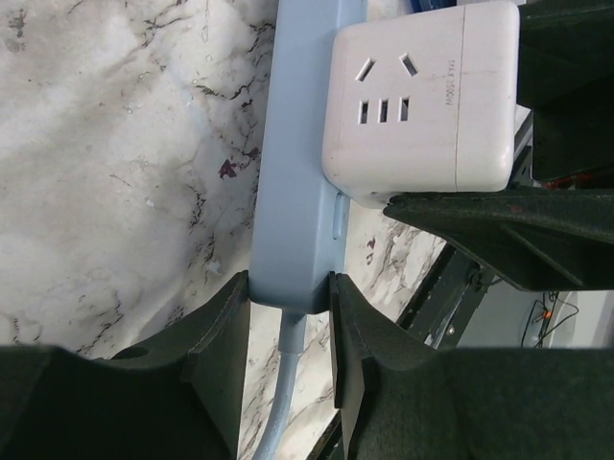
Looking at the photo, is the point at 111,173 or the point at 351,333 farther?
the point at 111,173

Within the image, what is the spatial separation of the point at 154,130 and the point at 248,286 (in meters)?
0.071

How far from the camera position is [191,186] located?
16.1cm

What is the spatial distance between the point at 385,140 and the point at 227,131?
0.269 feet

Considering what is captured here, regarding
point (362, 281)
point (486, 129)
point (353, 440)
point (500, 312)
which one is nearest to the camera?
point (353, 440)

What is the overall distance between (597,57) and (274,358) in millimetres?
209

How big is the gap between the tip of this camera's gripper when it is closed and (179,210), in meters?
0.058

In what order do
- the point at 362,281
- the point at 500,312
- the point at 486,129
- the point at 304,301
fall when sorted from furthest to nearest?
the point at 500,312 → the point at 362,281 → the point at 304,301 → the point at 486,129

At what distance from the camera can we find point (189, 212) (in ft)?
0.537

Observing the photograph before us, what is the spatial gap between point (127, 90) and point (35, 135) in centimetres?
3.4

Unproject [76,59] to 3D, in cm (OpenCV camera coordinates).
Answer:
(-7.7, -5.8, 12.2)

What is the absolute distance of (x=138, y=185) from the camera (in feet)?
0.477

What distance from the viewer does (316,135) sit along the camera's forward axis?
13.3 cm

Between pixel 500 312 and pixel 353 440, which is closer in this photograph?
pixel 353 440

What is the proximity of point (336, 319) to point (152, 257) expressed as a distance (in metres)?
0.084

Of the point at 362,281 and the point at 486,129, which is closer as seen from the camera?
the point at 486,129

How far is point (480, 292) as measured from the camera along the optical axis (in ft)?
1.576

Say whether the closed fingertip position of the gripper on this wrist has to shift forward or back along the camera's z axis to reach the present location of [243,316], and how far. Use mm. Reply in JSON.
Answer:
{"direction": "back", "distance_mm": 24}

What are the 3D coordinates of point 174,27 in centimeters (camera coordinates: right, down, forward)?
(-5.2, -8.0, 14.3)

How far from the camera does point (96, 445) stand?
47mm

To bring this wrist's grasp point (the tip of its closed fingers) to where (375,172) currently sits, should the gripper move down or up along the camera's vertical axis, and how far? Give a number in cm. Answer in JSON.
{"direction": "up", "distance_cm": 3.9}

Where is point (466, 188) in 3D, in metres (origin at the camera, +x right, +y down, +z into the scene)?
(0.047, -0.014, 0.113)

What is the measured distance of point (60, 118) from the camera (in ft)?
0.401

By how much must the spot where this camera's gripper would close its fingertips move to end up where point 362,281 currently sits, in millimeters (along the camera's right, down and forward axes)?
(45, 15, 127)

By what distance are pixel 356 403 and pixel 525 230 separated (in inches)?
3.60

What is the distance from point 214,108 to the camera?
162mm

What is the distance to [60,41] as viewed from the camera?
118 mm
